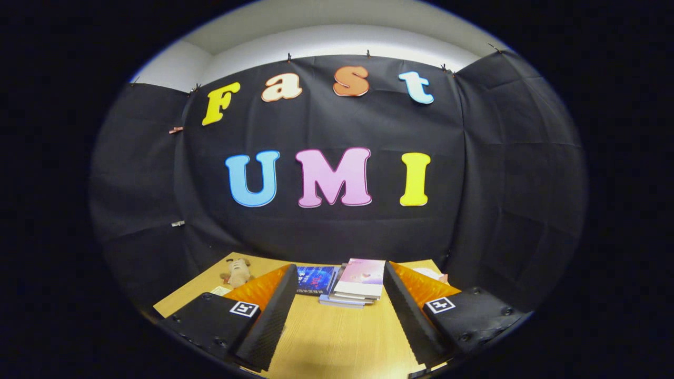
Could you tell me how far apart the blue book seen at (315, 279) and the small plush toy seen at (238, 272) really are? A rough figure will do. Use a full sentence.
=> The Euclidean distance from the blue book seen at (315, 279) to the small plush toy seen at (238, 272) measures 37cm.
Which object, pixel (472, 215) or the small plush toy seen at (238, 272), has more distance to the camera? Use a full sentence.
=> Checking pixel (472, 215) against the small plush toy seen at (238, 272), the farther from the camera turns out to be pixel (472, 215).
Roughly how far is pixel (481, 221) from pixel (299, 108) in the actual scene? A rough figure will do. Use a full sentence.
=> The real-world distance between pixel (481, 221) and pixel (299, 108) is approximately 124cm.
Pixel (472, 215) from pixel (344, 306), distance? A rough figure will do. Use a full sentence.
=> distance from pixel (472, 215) to pixel (344, 306) is roughly 88cm
